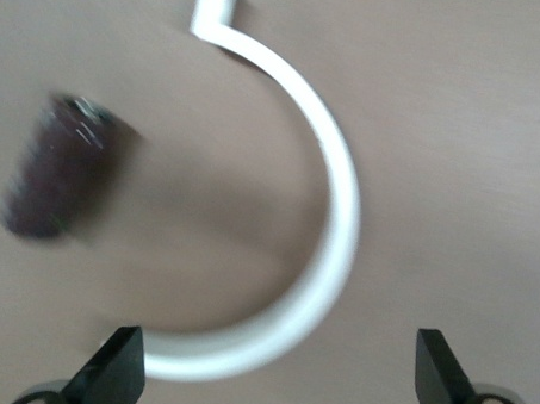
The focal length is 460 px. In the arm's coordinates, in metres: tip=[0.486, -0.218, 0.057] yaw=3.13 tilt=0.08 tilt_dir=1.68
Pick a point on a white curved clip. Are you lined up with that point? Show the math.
White curved clip: pixel (235, 349)
Going straight down, the gripper lands at: (286, 282)
Offset right in the image: about -0.026 m
Offset up in the image: about -0.030 m
Image right, in the arm's axes = (cos(yaw), sin(yaw)) = (cos(3.13), sin(3.13)) = (-1.000, 0.012)
Image up, in the arm's axes = (-sin(yaw), cos(yaw)) = (-0.012, -1.000)
Move = offset right * image right + offset up * image up = -0.026 * (-1.000, 0.012) + (-0.030) * (-0.012, -1.000) = (0.026, 0.030) m
Goal = tip + move = (0.486, -0.218) + (0.026, 0.030) = (0.512, -0.188) m
Length of the move = sqrt(0.026^2 + 0.030^2) = 0.040 m
Lined up (within 0.02 m)? 0.040 >= 0.02, so no
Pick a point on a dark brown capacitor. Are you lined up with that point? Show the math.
Dark brown capacitor: pixel (70, 149)
Going straight down, the gripper lands at: (286, 282)
Offset right in the image: about -0.086 m
Offset up in the image: about 0.070 m
Image right, in the arm's axes = (cos(yaw), sin(yaw)) = (cos(3.13), sin(3.13)) = (-1.000, 0.012)
Image up, in the arm's axes = (-sin(yaw), cos(yaw)) = (-0.012, -1.000)
Move = offset right * image right + offset up * image up = -0.086 * (-1.000, 0.012) + 0.070 * (-0.012, -1.000) = (0.085, -0.071) m
Goal = tip + move = (0.486, -0.218) + (0.085, -0.071) = (0.571, -0.289) m
Length of the move = sqrt(0.085^2 + (-0.071)^2) = 0.111 m
Lined up (within 0.02 m)? 0.111 >= 0.02, so no
